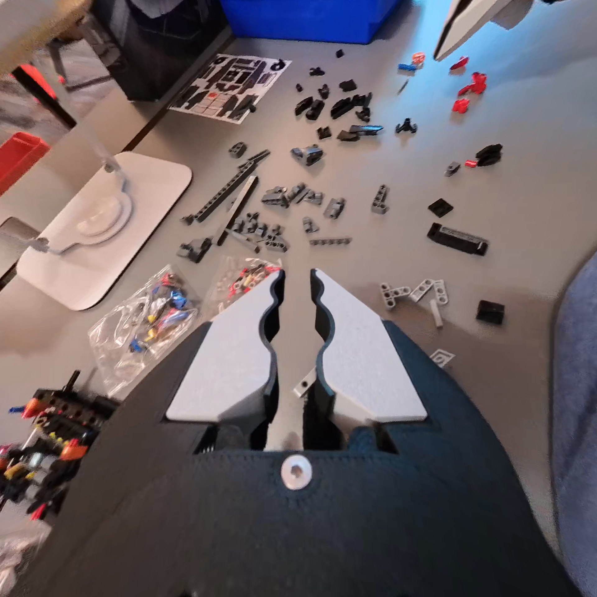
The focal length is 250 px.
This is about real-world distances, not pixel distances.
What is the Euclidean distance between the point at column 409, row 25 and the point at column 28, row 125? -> It comes to 331.7 cm.
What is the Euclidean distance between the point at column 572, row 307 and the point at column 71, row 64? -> It comes to 416.8 cm.
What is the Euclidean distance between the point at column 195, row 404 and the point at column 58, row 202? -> It comes to 48.0 cm.
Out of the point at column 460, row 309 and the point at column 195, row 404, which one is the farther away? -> The farther one is the point at column 460, row 309.
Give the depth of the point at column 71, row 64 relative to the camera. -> It's roughly 253.1 cm from the lens.
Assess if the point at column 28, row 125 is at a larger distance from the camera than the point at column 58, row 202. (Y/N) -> Y
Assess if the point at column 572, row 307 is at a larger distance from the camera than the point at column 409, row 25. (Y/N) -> N
